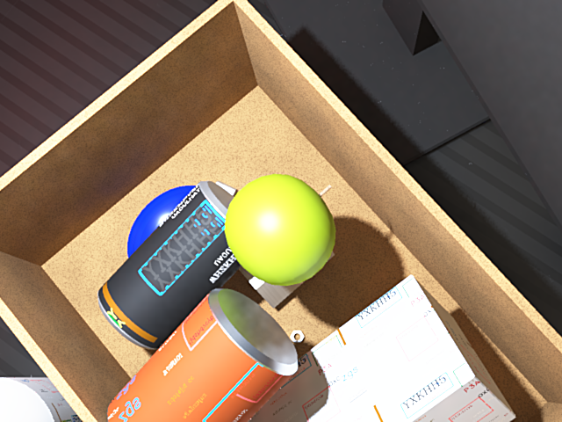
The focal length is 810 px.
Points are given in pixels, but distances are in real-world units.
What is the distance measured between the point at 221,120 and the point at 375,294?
0.675ft

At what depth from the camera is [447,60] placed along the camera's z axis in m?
0.71

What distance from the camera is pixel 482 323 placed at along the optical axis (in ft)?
2.11

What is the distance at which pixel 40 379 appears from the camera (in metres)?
0.59

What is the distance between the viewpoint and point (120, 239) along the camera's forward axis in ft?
2.31

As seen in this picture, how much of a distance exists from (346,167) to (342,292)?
0.11m

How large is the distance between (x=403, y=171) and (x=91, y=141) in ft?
0.74

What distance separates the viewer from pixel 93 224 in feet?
2.33

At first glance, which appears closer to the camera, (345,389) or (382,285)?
(345,389)

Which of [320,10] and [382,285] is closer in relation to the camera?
[382,285]

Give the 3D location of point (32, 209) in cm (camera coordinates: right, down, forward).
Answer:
(-18.4, -0.1, 60.3)

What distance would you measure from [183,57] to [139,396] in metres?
0.24

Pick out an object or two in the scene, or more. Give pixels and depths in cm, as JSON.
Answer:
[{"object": "can", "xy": [171, 270], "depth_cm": 58.2}]

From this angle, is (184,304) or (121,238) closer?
(184,304)

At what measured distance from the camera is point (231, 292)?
52.5 centimetres

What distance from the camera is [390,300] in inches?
22.48

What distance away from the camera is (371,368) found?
0.55 metres

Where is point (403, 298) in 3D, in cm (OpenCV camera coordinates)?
(8.6, 6.2, 56.5)
